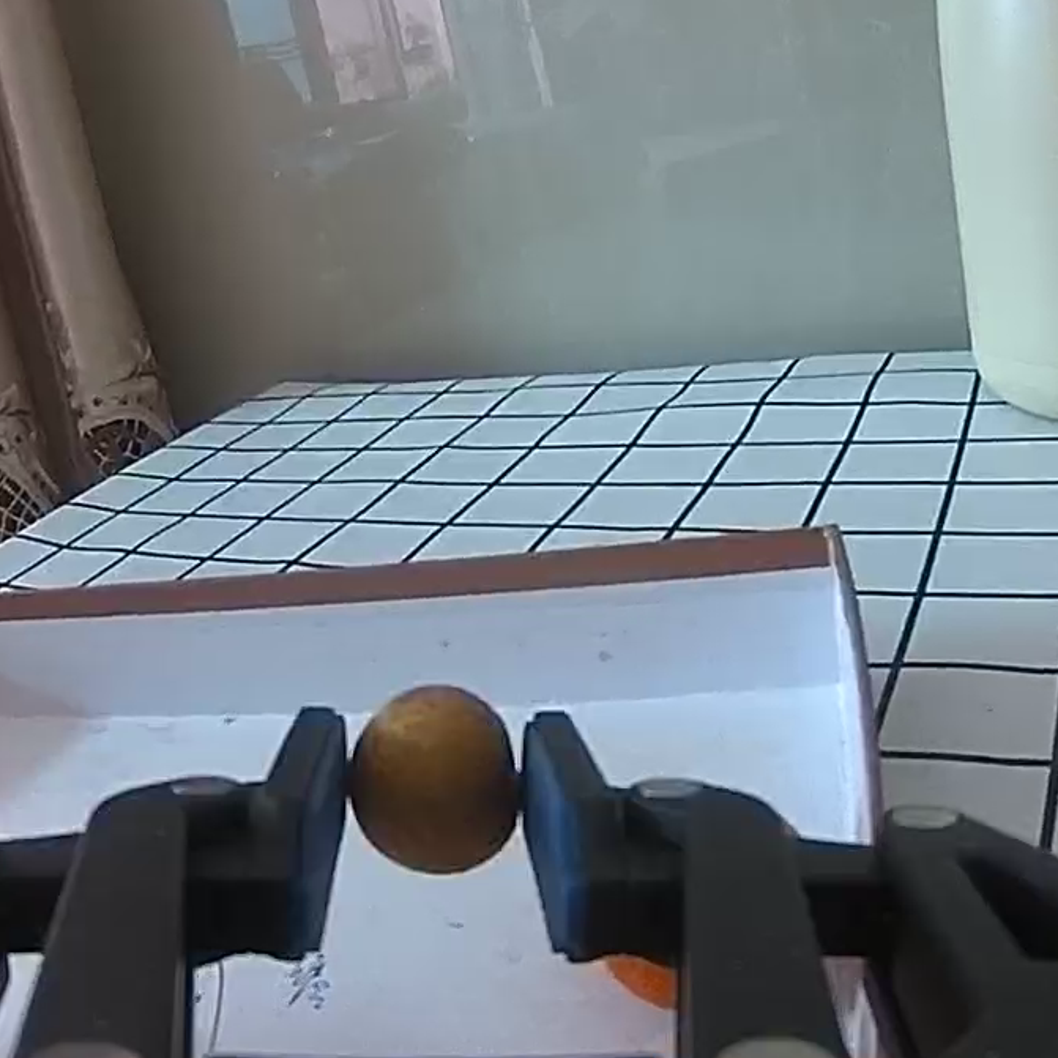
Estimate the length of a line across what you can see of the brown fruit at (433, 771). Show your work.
Real span ≈ 2.1 cm
Edges: (433, 686), (433, 872)
Span in the image = 872 − 686 = 186 px
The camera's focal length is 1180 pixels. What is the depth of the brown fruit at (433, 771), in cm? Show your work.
Depth = focal length × real span / span in the image = 1180 × 2.1 / 186 = 13.3 cm
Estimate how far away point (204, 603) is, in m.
0.328
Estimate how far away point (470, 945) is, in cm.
22.6
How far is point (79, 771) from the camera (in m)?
0.322
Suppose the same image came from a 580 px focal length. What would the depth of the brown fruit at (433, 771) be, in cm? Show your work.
Depth = focal length × real span / span in the image = 580 × 2.1 / 186 = 6.5 cm
